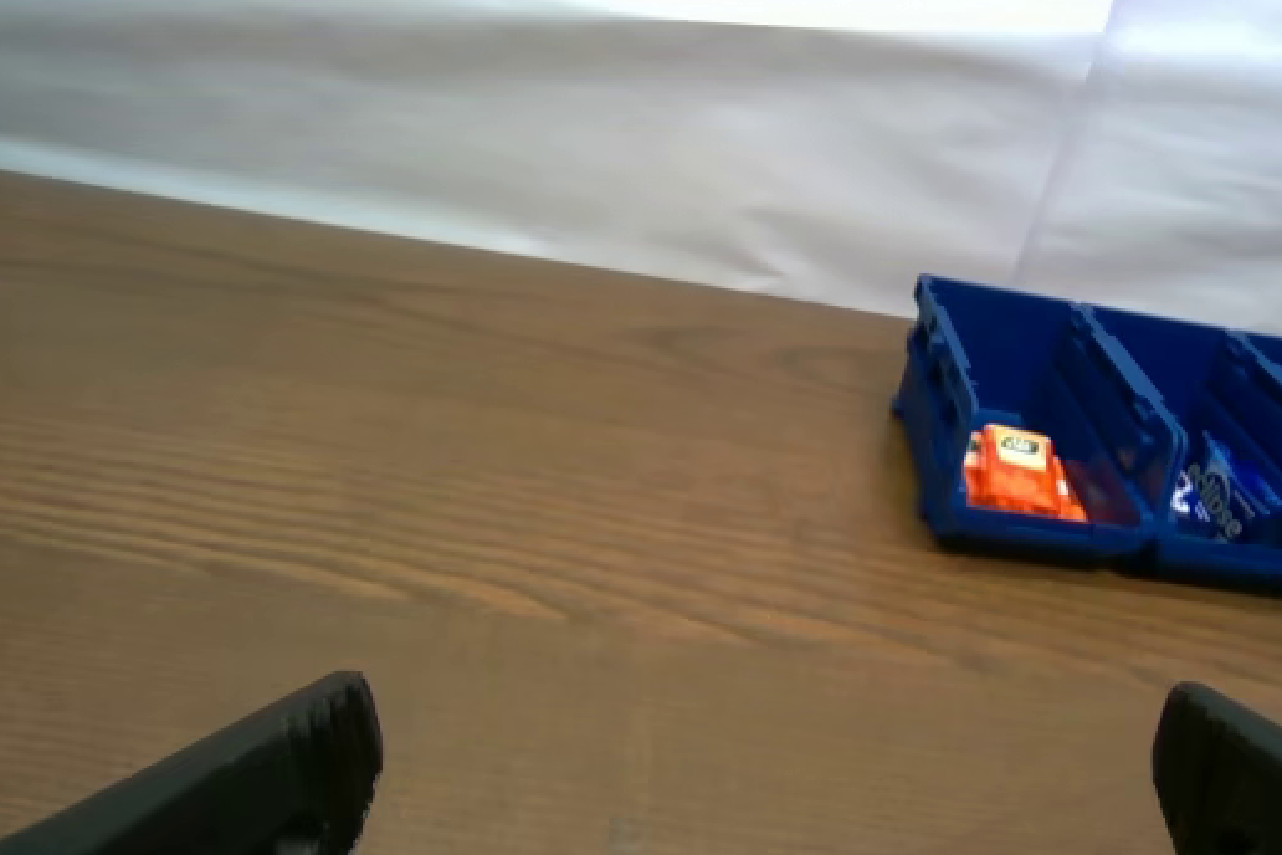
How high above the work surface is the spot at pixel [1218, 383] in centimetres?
5.5cm
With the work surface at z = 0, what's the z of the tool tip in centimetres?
16.2cm
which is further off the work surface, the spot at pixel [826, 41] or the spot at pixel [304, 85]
the spot at pixel [826, 41]
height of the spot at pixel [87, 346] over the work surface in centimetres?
0.0cm
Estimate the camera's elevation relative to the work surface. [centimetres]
24.4cm
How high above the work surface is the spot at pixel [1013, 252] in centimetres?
6.7cm
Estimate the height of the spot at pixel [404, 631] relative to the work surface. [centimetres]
0.0cm
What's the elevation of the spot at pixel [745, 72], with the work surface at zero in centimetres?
15.3cm
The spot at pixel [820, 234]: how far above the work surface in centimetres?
5.5cm
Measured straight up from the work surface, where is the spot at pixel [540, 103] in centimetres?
11.0cm
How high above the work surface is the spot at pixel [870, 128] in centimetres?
13.3cm
